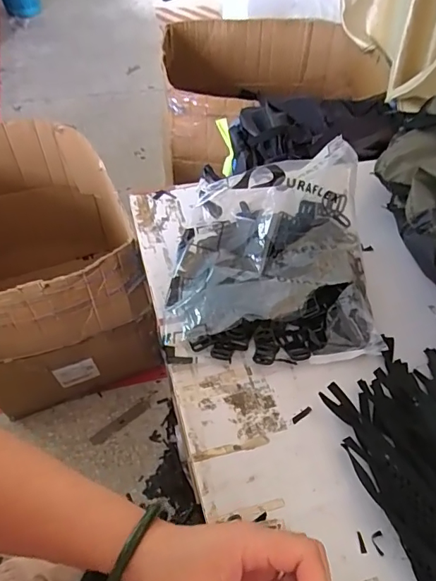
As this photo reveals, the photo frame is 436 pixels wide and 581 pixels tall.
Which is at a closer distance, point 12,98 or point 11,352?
point 11,352

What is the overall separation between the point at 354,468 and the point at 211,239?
36.7 centimetres

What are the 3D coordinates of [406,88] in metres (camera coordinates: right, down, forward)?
(0.469, -0.489, 1.146)

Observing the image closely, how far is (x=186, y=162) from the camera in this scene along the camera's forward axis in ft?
4.643

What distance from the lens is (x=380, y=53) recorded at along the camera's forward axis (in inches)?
57.04

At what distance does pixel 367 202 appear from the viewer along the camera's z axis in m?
0.700

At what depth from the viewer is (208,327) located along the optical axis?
1.726ft

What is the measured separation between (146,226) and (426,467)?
1.646 feet

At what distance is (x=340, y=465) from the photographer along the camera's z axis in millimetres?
465

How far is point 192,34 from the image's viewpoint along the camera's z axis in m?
1.544

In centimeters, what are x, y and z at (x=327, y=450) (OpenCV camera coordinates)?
(12.3, 17.9, 47.7)

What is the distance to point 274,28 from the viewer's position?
5.119 feet

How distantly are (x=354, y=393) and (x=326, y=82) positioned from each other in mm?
1494

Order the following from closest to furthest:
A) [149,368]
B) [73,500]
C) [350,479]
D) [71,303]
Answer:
[73,500] < [350,479] < [71,303] < [149,368]

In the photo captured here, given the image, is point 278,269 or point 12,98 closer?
point 278,269

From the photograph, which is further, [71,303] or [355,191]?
[71,303]

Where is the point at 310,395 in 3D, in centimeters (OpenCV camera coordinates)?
(11.1, 12.6, 51.7)

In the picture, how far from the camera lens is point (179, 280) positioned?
1.963 ft

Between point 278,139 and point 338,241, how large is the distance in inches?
19.13

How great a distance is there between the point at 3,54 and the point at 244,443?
8.818ft

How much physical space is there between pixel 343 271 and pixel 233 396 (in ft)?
0.692

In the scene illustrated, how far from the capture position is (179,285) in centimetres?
59.5

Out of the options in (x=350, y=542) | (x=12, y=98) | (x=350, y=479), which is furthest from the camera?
(x=12, y=98)
